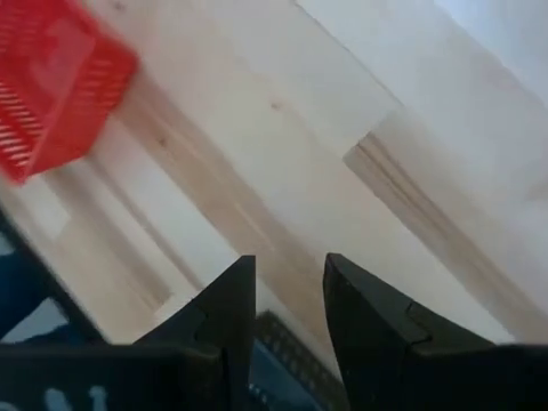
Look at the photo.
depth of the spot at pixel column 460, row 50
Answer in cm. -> 19.1 centimetres
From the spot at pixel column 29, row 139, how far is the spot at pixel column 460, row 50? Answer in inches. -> 10.9 inches
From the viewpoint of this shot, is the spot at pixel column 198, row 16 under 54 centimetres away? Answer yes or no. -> Yes
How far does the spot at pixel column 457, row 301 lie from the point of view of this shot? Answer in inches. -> 8.3 inches
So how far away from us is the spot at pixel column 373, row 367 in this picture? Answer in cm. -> 7.1 centimetres
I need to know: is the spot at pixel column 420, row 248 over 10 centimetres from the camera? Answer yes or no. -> Yes
